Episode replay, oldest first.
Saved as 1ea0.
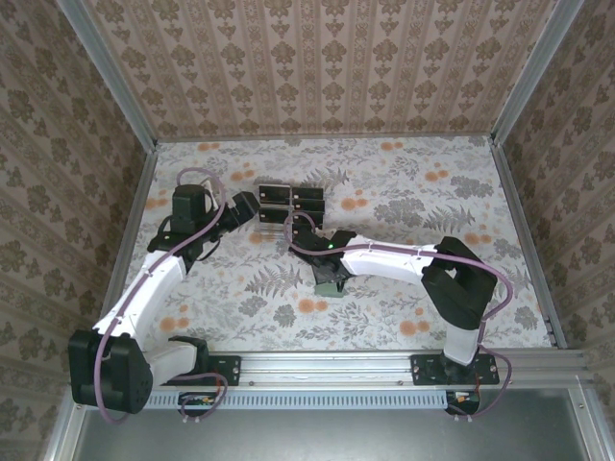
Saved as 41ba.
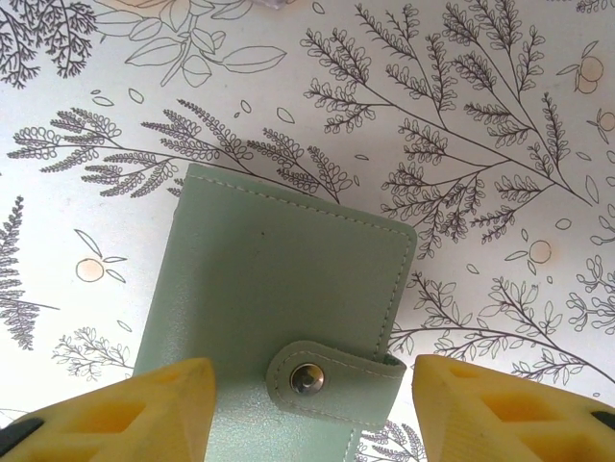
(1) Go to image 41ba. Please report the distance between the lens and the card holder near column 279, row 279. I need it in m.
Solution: 0.095 m
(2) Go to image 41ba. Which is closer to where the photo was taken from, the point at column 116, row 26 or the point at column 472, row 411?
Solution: the point at column 472, row 411
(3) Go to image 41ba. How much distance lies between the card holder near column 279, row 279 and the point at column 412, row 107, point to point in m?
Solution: 0.078 m
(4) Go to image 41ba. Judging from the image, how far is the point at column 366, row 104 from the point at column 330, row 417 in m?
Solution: 0.097 m
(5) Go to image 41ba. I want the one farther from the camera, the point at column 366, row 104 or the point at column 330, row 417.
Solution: the point at column 366, row 104
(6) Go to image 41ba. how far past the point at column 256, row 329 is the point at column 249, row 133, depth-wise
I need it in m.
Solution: 0.029 m
